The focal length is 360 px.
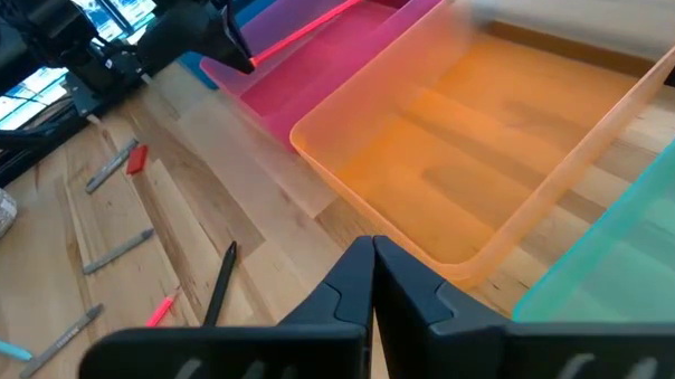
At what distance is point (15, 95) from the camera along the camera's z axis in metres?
0.810

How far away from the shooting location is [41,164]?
0.582 m

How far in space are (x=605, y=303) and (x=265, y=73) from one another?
455 millimetres

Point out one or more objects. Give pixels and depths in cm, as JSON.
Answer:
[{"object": "orange bin", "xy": [502, 132], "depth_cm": 31.5}]

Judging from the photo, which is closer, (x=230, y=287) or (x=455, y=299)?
(x=455, y=299)

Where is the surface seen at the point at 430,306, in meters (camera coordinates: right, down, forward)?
(0.017, 0.021, 0.064)

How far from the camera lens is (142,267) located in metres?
0.374

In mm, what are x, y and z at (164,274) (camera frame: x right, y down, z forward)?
(-170, 84, 358)

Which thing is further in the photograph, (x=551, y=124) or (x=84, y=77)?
(x=84, y=77)

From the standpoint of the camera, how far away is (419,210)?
0.301 m

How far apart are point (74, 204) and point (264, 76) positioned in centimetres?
30.9

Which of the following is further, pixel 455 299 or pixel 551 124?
pixel 551 124

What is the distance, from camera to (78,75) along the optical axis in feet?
1.921

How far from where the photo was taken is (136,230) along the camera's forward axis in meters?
0.411

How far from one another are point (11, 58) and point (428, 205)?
3.307ft

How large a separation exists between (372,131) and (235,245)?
6.91 inches

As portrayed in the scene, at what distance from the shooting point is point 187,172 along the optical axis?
1.443 feet

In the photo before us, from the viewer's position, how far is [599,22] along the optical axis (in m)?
0.297
